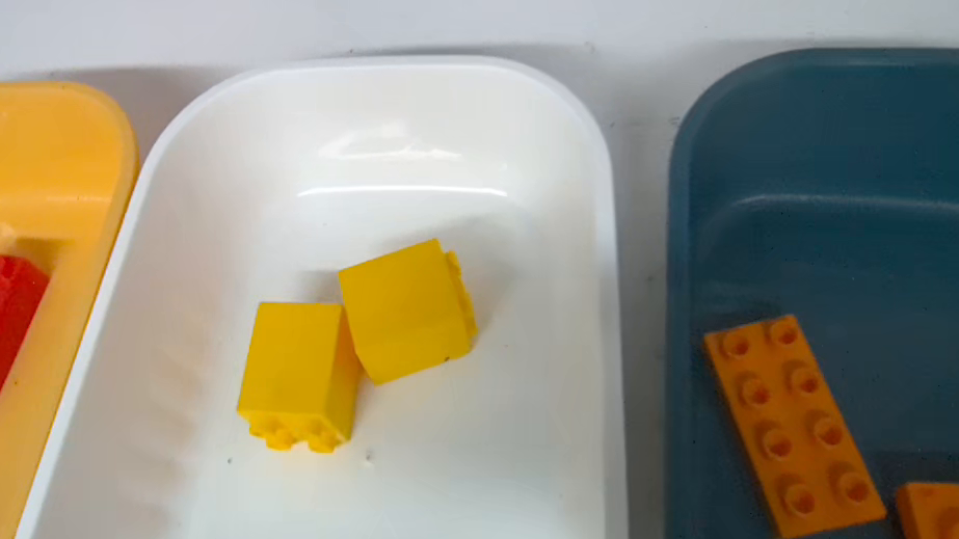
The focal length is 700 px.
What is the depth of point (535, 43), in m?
0.34
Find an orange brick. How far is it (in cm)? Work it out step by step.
Pixel: (793, 429)
Endpoints: (744, 446), (838, 410)
Span in the image = √((838 − 744)² + (446 − 410)²) = 101 px
True span ≈ 3.2 cm
Depth = focal length × true span ÷ span in the image = 700 × 3.2 ÷ 101 = 22.2 cm
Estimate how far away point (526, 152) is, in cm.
26.7
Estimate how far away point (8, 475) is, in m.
0.27
